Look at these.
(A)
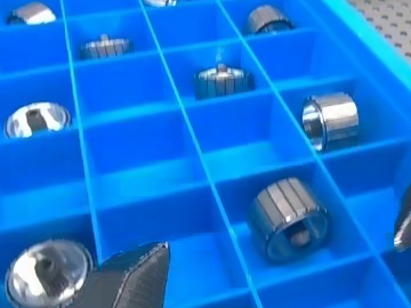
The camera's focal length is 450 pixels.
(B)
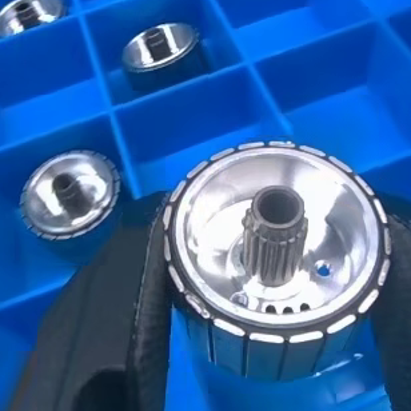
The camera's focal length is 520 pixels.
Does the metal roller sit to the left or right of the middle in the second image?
right
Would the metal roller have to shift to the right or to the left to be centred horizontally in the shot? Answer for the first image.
left
